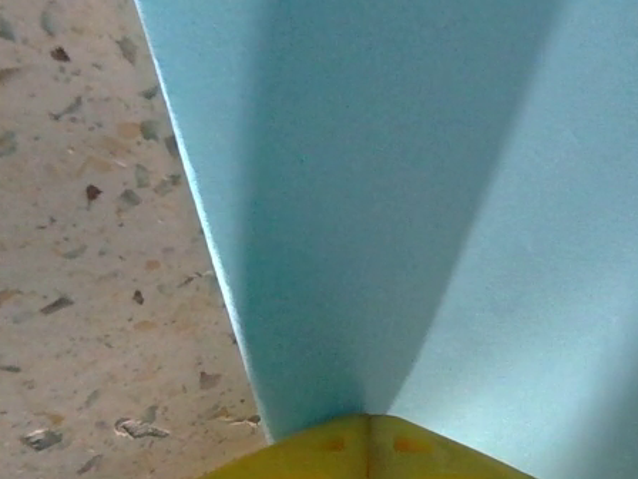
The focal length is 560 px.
[request] From the camera, how far is the point at (289, 86)?
[reply] 75 millimeters.
[request] Depth of the point at (301, 67) from the viewer?
[reply] 75 millimeters.
[request] What's the z-distance of the sheet seen at (474, 190) from the camera?
[reply] 93 millimeters.
[request] Say the depth of the point at (275, 123).
[reply] 75 millimeters.
[request] What distance is the point at (341, 285) from the camera at?
[reply] 86 millimeters.
